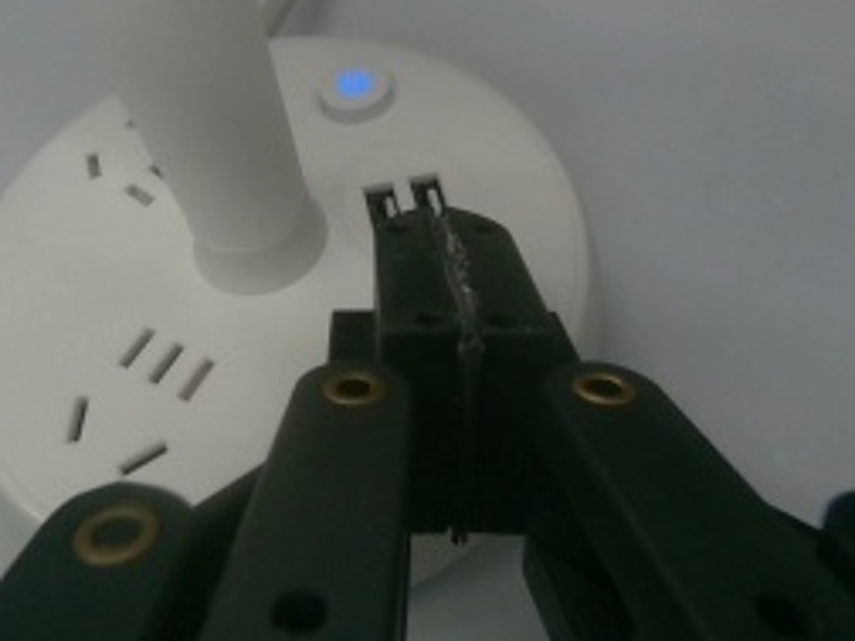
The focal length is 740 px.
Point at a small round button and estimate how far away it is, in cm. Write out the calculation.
Position in the image: (354, 96)
Opposite edges: (320, 94), (391, 94)
Span in the image = 391 − 320 = 71 px
Physical span ≈ 1.4 cm
Depth = focal length × physical span / span in the image = 740 × 1.4 / 71 = 14.6 cm
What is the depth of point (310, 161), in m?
0.14
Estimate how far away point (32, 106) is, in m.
0.21
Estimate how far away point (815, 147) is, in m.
0.17
